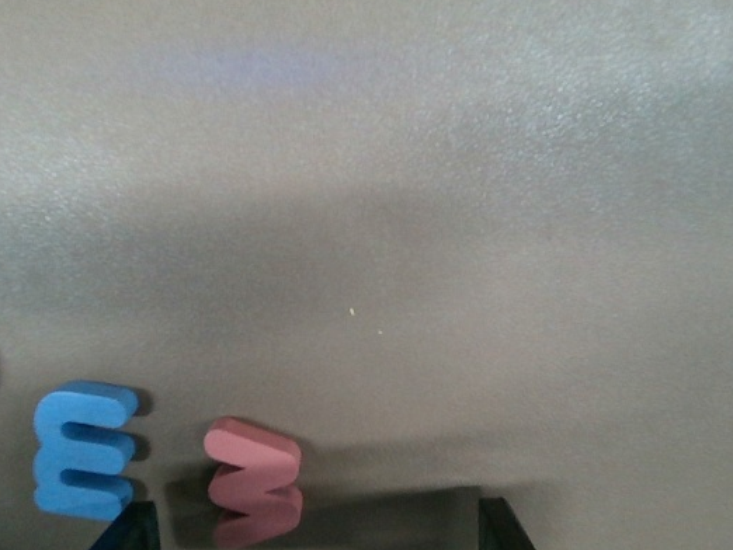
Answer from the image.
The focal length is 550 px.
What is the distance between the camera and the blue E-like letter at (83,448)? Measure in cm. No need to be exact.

14 cm

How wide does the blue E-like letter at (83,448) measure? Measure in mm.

25 mm

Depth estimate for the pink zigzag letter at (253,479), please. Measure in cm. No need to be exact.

14 cm

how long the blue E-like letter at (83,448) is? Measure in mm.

38 mm

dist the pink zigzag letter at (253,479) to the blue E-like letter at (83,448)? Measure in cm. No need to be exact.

5 cm

